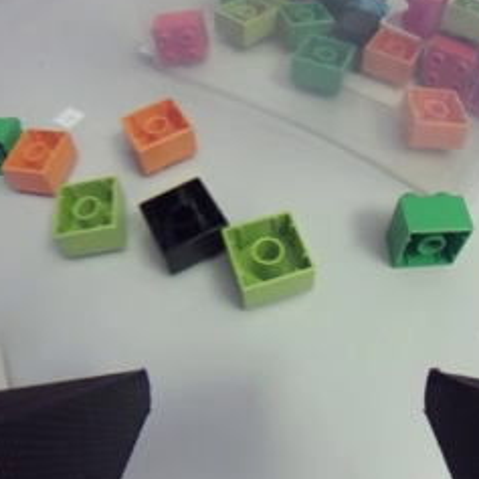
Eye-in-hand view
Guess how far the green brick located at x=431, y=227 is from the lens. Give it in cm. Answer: It's 19.0 centimetres away.
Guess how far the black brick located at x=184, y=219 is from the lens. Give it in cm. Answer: It's 20.6 centimetres away.
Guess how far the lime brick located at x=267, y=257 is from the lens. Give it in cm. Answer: It's 20.2 centimetres away.
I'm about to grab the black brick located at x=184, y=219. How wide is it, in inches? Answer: Probably around 1.2 inches.
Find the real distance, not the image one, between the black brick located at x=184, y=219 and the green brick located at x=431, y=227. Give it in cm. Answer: Best guess: 11.0 centimetres.
